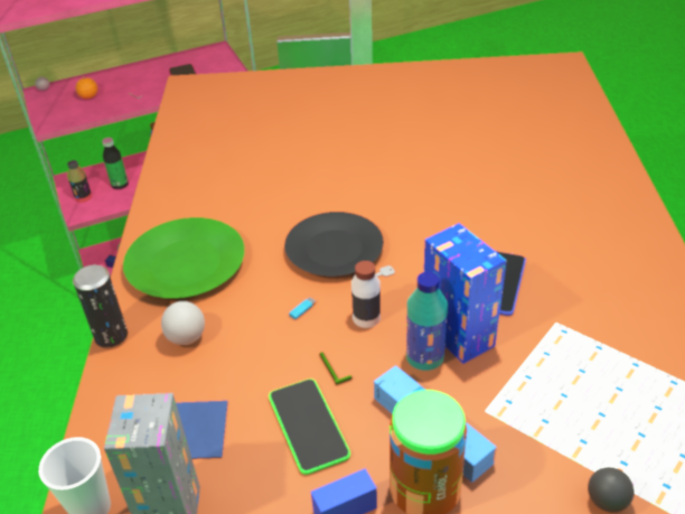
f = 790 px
Which lies at the greater depth: the cup @ 73,469 or the bottle @ 366,296?
(A) the bottle
(B) the cup
Answer: A
Figure out whether the can @ 101,306 or the box @ 153,466 is nearer the camera.
(A) the can
(B) the box
Answer: B
Give the depth of point 617,403 relative to the camera.
(A) 1101 mm
(B) 693 mm
(C) 1751 mm
Answer: A
Please compute the straight-line distance between the can @ 101,306 and the bottle @ 366,296.
(A) 255 mm
(B) 609 mm
(C) 394 mm
Answer: C
Given 2000 mm, is point 440,242 nearer the camera than that?
(A) Yes
(B) No
Answer: A
What's the distance from my viewpoint to point 554,426?
(A) 1077 mm
(B) 2247 mm
(C) 516 mm
(D) 248 mm
Answer: A
Let me know whether point 609,349 is farther from the camera than 3000 mm.
(A) No
(B) Yes
Answer: A
